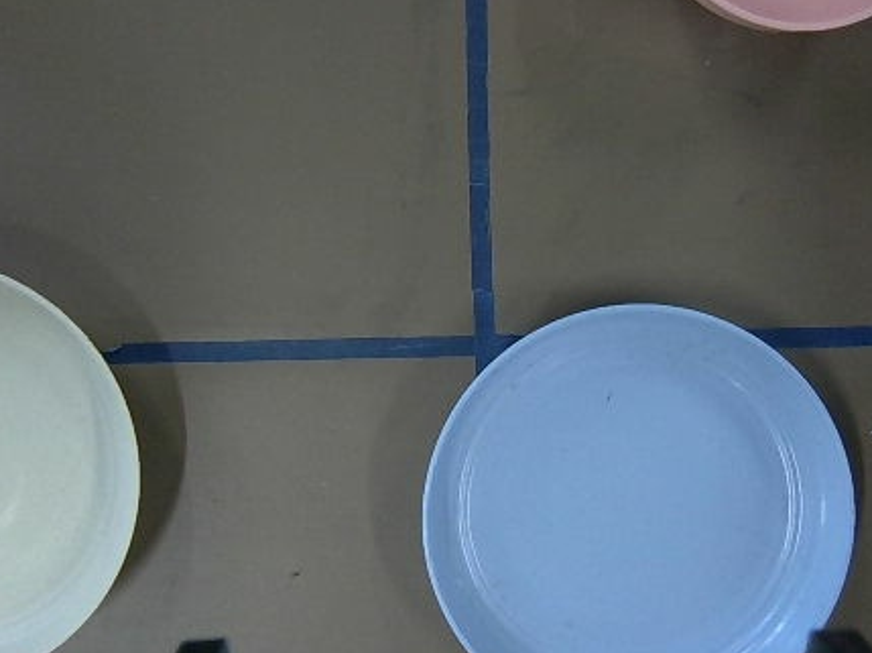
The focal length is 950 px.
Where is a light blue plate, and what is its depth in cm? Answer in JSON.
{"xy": [639, 507], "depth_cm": 45.8}
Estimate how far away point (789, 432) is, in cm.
44.7
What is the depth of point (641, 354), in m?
0.448
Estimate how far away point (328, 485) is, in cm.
46.0
